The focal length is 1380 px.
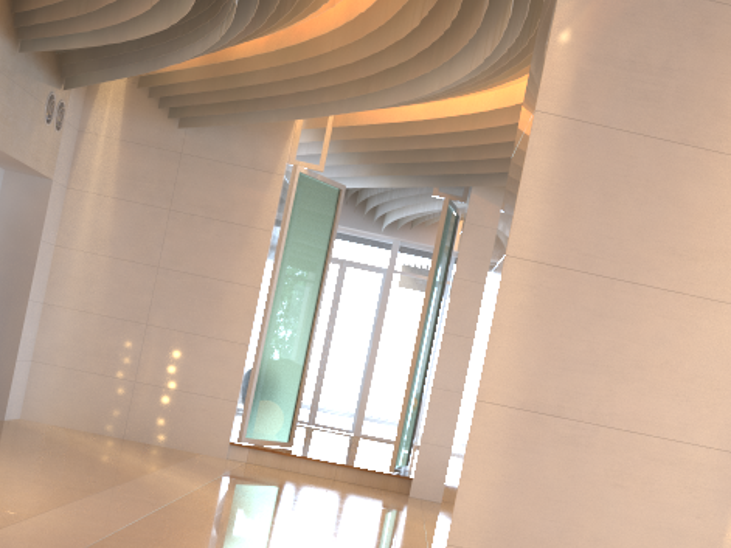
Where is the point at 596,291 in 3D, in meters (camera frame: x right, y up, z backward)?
(0.98, -0.07, -5.81)

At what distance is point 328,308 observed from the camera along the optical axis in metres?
23.1

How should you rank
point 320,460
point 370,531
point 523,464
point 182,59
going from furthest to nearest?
1. point 320,460
2. point 182,59
3. point 370,531
4. point 523,464

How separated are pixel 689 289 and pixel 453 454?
1.56m

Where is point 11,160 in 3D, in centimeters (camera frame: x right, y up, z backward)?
(-341, 107, -1418)

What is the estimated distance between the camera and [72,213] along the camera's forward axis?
15.9m

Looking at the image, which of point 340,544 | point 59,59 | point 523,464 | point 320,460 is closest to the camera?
point 523,464

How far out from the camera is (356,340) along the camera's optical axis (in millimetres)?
23082

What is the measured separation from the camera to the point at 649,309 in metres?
5.80

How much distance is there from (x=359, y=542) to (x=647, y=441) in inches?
194

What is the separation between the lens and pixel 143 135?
1592 centimetres

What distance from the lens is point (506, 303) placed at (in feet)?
19.1

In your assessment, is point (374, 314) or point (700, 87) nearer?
point (700, 87)

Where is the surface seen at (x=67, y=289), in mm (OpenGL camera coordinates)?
(-3256, -199, -15823)

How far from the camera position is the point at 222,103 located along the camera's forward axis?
14805mm

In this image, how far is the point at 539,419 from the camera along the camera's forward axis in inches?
227

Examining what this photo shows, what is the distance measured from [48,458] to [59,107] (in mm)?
4418

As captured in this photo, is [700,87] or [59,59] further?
[59,59]

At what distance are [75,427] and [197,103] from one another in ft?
12.6

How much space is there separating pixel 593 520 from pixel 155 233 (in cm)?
1073

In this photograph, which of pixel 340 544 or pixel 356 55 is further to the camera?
pixel 356 55

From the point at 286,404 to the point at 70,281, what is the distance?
2.75 meters

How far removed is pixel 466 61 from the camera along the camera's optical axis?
1011 centimetres
